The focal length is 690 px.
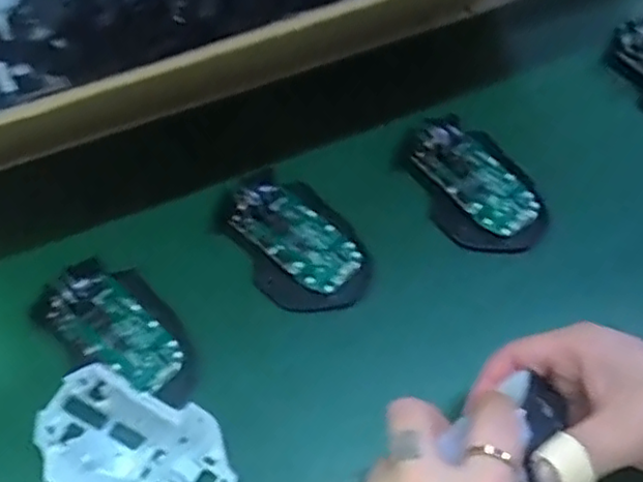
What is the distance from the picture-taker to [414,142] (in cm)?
50.3

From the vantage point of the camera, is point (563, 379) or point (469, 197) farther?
point (469, 197)

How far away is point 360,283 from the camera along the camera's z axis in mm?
457

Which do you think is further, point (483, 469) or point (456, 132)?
point (456, 132)

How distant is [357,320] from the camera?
0.46m

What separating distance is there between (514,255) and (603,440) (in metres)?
0.17

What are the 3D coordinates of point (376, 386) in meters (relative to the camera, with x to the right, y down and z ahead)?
(0.036, 0.097, 0.462)

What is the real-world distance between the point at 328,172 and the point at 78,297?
0.19 m

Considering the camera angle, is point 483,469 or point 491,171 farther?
point 491,171

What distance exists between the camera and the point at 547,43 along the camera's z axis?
2.052ft

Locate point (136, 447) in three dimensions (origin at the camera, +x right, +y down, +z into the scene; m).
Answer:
(-0.109, 0.122, 0.404)

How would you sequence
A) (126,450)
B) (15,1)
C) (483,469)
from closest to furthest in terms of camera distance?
(483,469) → (126,450) → (15,1)

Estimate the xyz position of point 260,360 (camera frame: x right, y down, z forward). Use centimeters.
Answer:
(-3.9, 7.7, 44.5)

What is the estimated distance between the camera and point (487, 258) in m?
0.48

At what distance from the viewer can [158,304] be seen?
45.1 centimetres

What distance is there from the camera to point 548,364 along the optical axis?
0.36m

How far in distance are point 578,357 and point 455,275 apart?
0.14 meters

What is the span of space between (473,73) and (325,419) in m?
0.34

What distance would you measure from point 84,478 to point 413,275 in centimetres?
24.2

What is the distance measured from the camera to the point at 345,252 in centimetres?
46.4

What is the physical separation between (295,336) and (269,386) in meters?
0.04

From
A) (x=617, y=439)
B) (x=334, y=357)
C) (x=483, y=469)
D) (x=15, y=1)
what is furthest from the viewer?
(x=15, y=1)

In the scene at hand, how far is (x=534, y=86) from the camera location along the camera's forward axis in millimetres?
559
